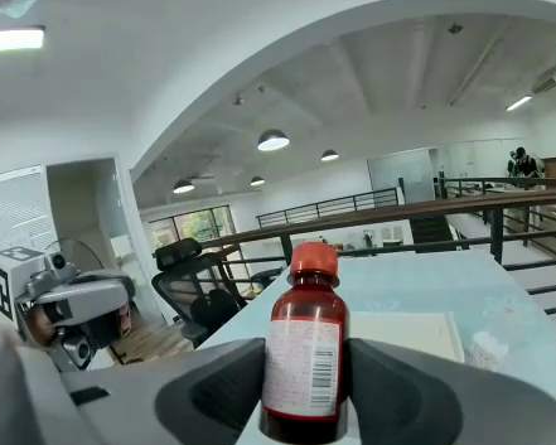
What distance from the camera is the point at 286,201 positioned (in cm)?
720.6

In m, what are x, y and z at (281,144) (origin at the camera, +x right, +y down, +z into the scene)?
(0.044, -1.314, 3.124)

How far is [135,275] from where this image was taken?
7.938 feet

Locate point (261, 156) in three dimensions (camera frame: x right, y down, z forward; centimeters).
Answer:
(-61.4, -236.1, 679.2)

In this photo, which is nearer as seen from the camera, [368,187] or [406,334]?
[406,334]

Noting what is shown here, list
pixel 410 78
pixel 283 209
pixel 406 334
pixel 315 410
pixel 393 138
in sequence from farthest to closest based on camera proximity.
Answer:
1. pixel 283 209
2. pixel 393 138
3. pixel 410 78
4. pixel 406 334
5. pixel 315 410

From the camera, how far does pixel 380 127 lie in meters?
5.345

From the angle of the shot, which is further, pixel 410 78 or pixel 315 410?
pixel 410 78

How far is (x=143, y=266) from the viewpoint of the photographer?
7.210 ft

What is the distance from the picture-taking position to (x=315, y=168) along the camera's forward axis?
6.521 m

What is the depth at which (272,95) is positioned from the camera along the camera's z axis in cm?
383.2

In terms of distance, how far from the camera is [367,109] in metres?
5.022

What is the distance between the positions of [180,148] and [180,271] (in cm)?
457.9

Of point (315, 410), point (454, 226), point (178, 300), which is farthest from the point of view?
point (454, 226)

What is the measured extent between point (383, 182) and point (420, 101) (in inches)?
112.92

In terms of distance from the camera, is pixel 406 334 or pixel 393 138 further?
pixel 393 138

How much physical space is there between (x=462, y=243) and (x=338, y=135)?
19.981ft

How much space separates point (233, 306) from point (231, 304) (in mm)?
26

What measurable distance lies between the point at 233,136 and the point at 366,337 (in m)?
5.604

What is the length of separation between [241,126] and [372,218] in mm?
4713

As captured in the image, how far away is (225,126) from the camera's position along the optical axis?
4.494m

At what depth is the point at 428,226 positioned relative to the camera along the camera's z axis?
4.540 meters

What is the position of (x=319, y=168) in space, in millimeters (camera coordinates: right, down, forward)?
(1417, -1915, 6466)
